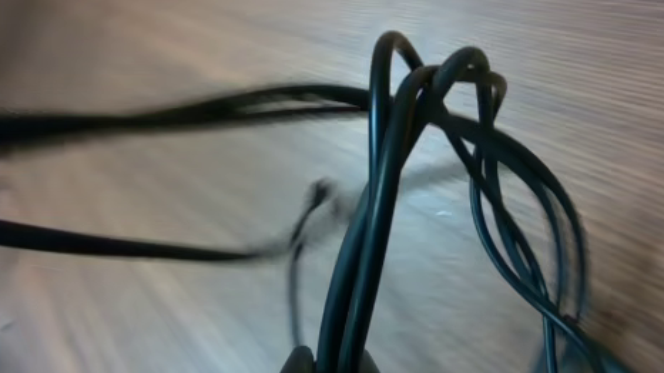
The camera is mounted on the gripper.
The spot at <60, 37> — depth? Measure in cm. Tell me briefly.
In camera coordinates, the spot at <60, 37> has a depth of 55.1 cm.

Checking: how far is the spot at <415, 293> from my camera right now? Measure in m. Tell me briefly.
From the viewpoint of this photo, the spot at <415, 293> is 0.213 m away.

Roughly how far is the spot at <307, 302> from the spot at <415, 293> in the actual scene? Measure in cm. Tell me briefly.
As the crow flies, the spot at <307, 302> to the spot at <415, 293> is 6.3 cm.

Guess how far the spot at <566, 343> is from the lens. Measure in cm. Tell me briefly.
Measured from the camera, the spot at <566, 343> is 17.2 cm away.

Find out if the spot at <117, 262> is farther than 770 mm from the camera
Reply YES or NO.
NO.

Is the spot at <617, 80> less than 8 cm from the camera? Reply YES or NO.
NO.

